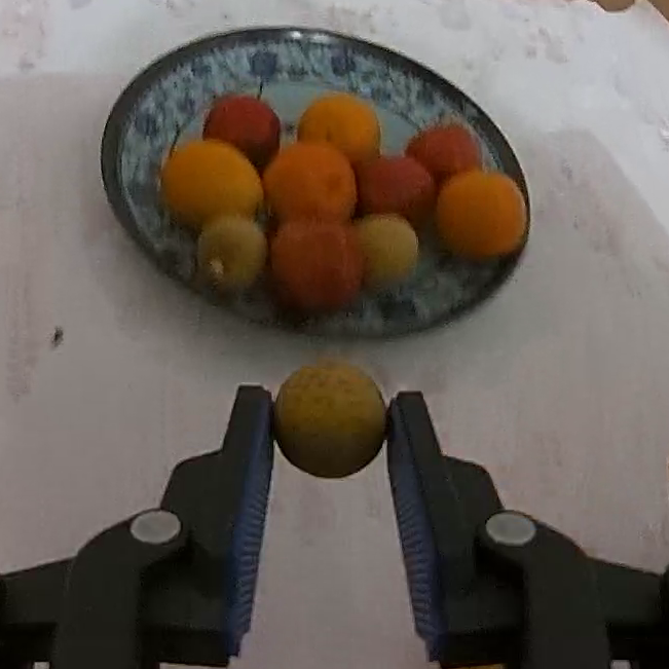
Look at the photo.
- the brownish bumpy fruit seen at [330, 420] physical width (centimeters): 2.1
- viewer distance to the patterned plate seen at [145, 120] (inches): 9.9
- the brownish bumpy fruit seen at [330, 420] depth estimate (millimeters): 111
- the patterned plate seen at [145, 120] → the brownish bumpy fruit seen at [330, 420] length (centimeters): 18.1
